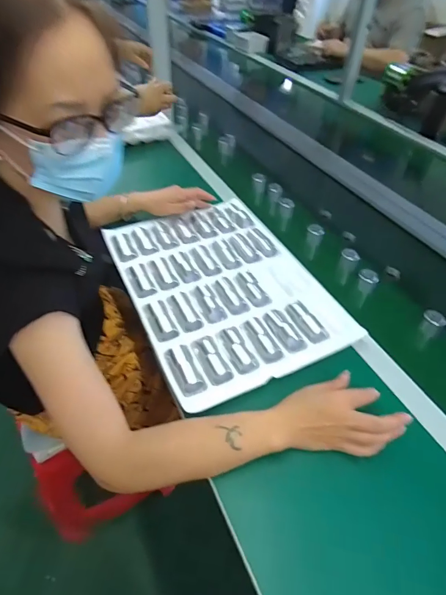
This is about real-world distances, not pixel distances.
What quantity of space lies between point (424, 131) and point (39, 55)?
125.0 cm

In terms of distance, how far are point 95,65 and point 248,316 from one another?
40.1 cm

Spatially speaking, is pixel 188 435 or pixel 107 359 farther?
pixel 107 359

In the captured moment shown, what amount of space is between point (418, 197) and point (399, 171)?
125 millimetres

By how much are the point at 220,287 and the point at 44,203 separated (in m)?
0.305

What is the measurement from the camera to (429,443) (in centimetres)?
49.7

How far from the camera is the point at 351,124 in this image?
1.459 m

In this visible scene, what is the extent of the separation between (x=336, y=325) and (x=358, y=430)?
0.639ft

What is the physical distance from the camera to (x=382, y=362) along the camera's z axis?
0.589 m

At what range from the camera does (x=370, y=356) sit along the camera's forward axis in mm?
600

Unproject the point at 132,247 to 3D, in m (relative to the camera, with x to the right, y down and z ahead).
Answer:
(-0.179, -0.098, 0.737)

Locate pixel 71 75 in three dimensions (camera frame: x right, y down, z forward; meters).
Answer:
(-0.143, -0.210, 0.355)

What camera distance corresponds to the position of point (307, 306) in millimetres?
641

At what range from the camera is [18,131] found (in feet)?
1.224

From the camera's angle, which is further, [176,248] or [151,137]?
[151,137]

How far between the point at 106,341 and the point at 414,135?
3.958 ft

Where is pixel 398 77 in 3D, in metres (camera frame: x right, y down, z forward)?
(0.582, -0.730, 1.242)

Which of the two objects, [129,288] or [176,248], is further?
[176,248]

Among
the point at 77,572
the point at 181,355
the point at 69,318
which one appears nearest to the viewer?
the point at 69,318

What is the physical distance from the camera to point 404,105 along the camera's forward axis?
4.417 feet

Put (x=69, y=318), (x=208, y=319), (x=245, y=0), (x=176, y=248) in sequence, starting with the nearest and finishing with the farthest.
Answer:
(x=69, y=318), (x=208, y=319), (x=176, y=248), (x=245, y=0)

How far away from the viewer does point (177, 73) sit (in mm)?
1906

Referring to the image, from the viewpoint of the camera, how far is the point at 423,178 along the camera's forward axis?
1385mm
